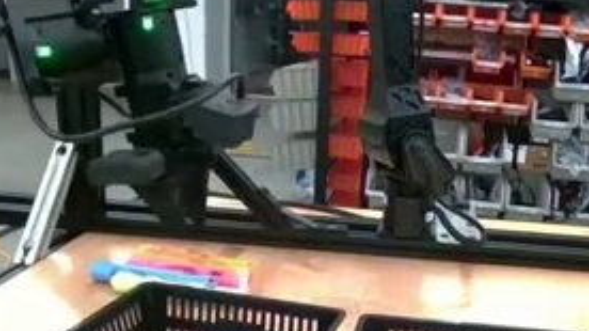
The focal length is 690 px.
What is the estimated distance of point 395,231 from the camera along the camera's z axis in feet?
2.45

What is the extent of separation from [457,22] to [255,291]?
64.43 inches

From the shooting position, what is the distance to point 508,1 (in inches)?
80.43

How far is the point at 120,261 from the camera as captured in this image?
704mm

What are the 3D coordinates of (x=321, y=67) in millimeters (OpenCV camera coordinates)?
(106, -344, 2549)

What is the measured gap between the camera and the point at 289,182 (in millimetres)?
2779

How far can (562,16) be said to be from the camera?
2.02 m

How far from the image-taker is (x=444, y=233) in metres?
0.75

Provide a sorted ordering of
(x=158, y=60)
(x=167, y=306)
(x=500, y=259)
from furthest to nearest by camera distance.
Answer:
(x=500, y=259)
(x=158, y=60)
(x=167, y=306)

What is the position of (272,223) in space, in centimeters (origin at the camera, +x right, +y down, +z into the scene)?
(-2.2, 6.4, 76.9)

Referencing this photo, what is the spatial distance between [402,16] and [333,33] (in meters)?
1.84

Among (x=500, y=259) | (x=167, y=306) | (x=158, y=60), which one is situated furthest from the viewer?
(x=500, y=259)

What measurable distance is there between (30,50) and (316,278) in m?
0.31

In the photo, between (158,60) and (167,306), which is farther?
(158,60)

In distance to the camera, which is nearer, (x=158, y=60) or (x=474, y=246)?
(x=158, y=60)

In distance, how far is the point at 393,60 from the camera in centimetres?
70.1

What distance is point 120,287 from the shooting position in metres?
0.63

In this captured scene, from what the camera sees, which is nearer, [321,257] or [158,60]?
[158,60]

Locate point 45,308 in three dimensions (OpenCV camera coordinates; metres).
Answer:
(-0.203, 0.120, 0.596)

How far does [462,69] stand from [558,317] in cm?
167.2

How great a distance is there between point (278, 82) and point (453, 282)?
2.03 metres

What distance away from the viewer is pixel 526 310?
0.60 metres

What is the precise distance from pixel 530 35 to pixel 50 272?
171.0 cm
